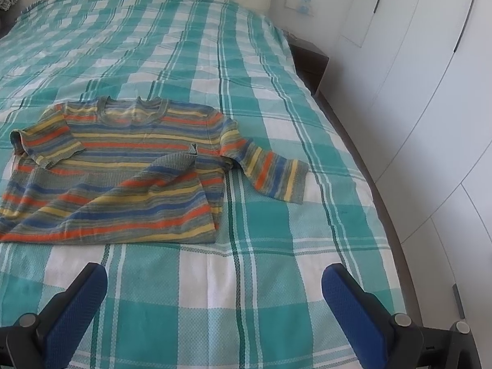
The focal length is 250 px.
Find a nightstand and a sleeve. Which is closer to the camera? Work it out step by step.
Nightstand: at (311, 62), depth ~ 146.2 cm
Sleeve: at (279, 177), depth ~ 44.5 cm
Depths: 44.5 < 146.2
Closer to the camera: sleeve
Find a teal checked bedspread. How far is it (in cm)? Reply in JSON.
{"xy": [226, 331], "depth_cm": 26.8}
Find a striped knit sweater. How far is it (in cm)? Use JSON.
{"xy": [103, 170], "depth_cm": 39.7}
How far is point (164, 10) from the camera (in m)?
1.136
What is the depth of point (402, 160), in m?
0.978
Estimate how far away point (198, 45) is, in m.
0.957
